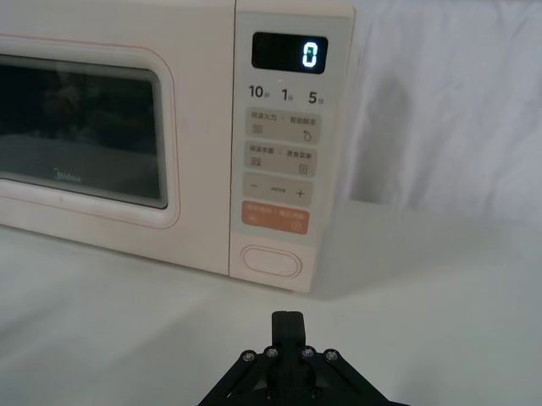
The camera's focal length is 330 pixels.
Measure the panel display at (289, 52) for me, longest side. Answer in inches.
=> I'd put the panel display at (289, 52) at 2.0 in.
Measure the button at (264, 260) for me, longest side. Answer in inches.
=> I'd put the button at (264, 260) at 2.2 in.
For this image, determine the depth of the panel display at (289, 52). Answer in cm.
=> 22.9 cm from the camera.
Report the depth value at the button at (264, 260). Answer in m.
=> It's 0.310 m away.
